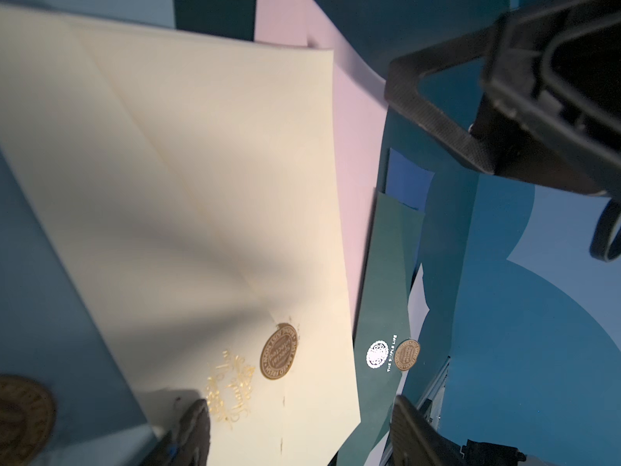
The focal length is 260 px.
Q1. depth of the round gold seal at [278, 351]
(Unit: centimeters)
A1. 12.2 cm

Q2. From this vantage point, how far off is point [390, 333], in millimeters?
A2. 242 mm

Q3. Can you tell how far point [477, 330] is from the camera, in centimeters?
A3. 58.4 cm

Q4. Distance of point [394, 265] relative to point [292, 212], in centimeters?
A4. 13.7 cm

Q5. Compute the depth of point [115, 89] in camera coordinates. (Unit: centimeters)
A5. 6.3 cm

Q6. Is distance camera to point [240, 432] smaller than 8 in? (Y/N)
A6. Y

